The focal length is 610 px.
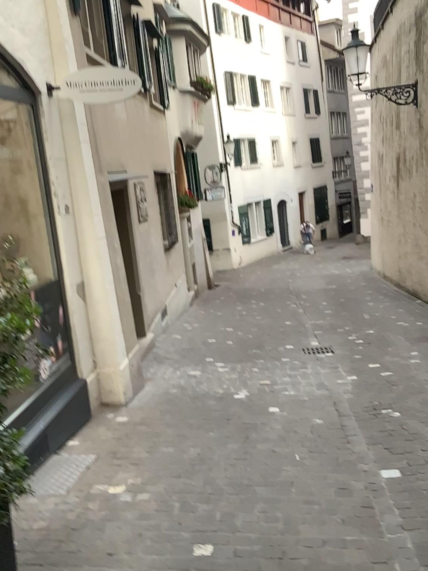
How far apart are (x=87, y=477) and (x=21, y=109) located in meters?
2.72

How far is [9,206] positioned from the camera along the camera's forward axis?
4.85 meters

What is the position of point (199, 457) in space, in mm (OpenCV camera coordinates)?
(-97, 1112, 4015)

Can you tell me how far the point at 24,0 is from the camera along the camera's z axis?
440 centimetres

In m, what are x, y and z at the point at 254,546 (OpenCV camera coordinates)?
(0.18, 1.20, 2.88)

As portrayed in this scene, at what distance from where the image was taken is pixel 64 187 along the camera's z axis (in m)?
4.91

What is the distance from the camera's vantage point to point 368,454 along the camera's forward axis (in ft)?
12.8

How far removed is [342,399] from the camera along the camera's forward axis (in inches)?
198

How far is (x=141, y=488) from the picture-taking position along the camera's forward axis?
3558 mm

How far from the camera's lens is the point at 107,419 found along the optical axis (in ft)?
16.3

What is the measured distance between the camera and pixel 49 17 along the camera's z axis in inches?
191

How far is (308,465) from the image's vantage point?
12.4 feet

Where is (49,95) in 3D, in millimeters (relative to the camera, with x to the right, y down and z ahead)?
(-1299, -1506, 4769)
